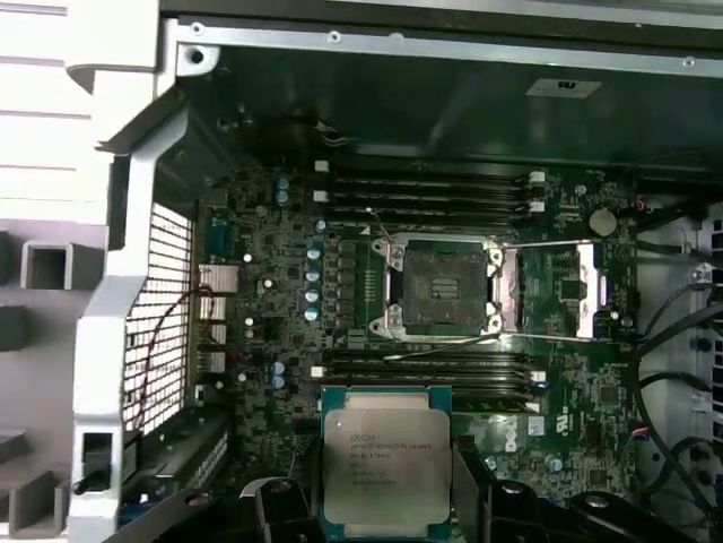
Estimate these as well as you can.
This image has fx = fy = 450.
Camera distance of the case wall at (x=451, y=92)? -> It's 0.217 m away.
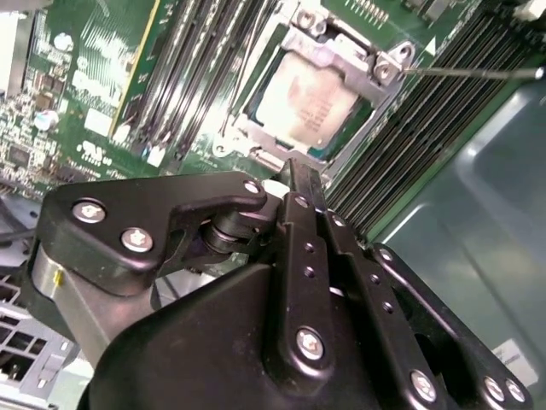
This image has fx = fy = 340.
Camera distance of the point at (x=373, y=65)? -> It's 0.171 m away.
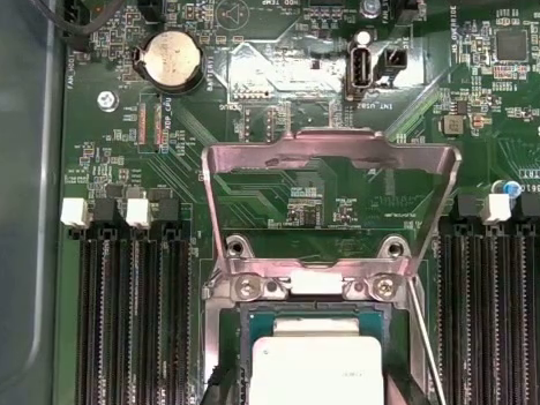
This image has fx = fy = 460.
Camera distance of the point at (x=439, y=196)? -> It's 0.162 m away.
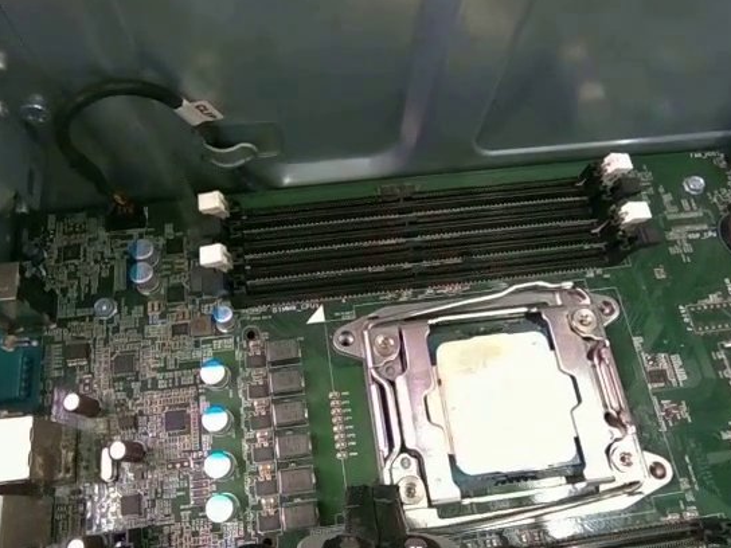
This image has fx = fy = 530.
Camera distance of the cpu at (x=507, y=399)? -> It's 0.172 m away.
